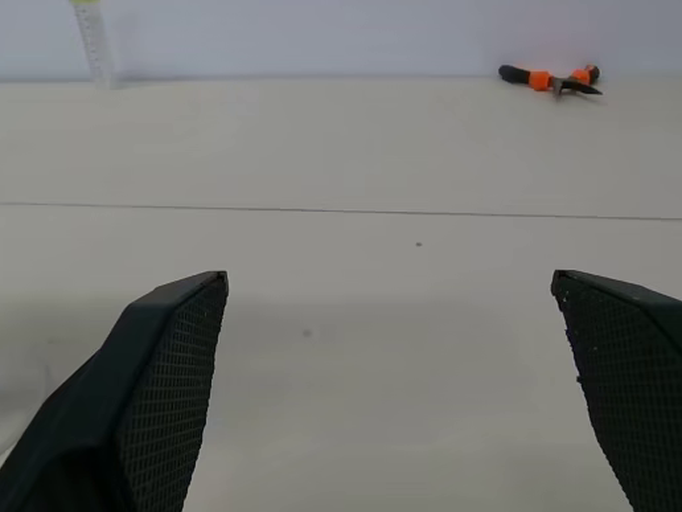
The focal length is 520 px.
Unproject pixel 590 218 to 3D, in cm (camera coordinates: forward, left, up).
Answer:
(31.3, -15.2, 2.2)

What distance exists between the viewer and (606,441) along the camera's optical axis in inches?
3.32

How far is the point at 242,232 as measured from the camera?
308mm

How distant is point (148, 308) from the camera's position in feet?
0.25

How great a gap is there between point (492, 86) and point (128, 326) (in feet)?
1.97

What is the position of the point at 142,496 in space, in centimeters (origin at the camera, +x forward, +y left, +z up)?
(6.3, 2.4, -3.0)

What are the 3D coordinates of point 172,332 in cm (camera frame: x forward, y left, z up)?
(7.3, 2.4, -1.1)

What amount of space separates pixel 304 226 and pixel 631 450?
25.1 centimetres

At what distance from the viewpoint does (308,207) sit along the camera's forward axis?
332mm

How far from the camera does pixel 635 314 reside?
77mm

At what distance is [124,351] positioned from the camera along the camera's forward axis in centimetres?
6.7

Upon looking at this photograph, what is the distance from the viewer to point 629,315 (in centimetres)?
7.9

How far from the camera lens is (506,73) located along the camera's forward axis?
566 mm

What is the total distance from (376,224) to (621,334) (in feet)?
0.78

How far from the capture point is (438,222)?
313 millimetres

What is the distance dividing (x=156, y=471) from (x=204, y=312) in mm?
28
